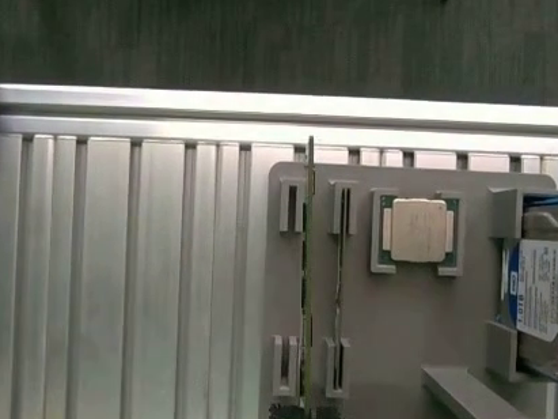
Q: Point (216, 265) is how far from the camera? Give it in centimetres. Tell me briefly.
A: Seen from the camera, point (216, 265) lies at a depth of 38.8 centimetres.
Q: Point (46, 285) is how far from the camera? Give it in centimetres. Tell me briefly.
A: Seen from the camera, point (46, 285) lies at a depth of 38.6 centimetres.
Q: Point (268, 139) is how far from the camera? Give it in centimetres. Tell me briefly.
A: Seen from the camera, point (268, 139) lies at a depth of 39.3 centimetres.
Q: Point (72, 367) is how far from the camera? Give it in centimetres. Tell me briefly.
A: Seen from the camera, point (72, 367) lies at a depth of 38.5 centimetres.
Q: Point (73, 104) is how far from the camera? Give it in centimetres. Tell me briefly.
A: Seen from the camera, point (73, 104) lies at a depth of 38.9 centimetres.
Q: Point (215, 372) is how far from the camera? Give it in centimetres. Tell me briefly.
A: Seen from the camera, point (215, 372) lies at a depth of 38.4 centimetres.
